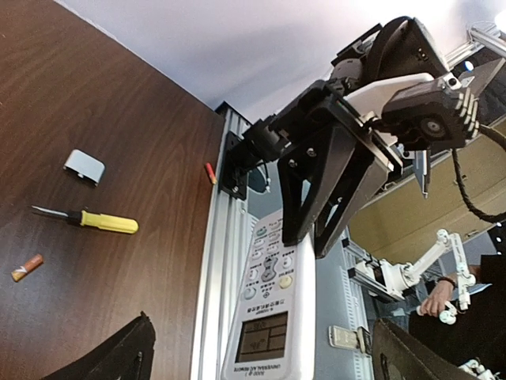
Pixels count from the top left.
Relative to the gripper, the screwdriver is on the left.
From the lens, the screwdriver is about 27.9 centimetres away.
